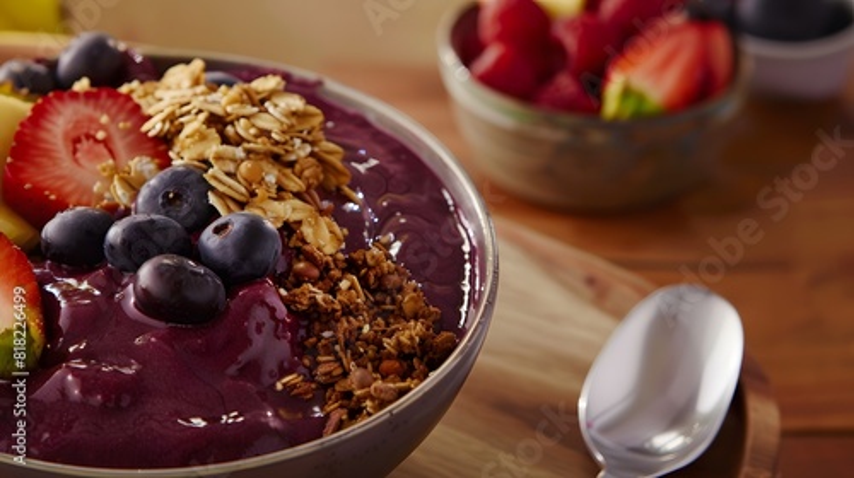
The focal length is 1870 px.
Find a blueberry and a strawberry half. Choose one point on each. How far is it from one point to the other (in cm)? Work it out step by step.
Blueberry: at (178, 291), depth ≈ 32.4 cm
Strawberry half: at (658, 74), depth ≈ 50.8 cm
Difference in the image plane ≈ 11.9 cm
Depth difference = 50.8 - 32.4 = 18.4 cm
Straight-line distance = sqrt(difference in the image plane^2 + depth difference^2) = sqrt(11.9^2 + 18.4^2) = 21.9 cm
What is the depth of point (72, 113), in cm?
37.3
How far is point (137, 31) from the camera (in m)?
0.560
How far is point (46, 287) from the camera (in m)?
0.340
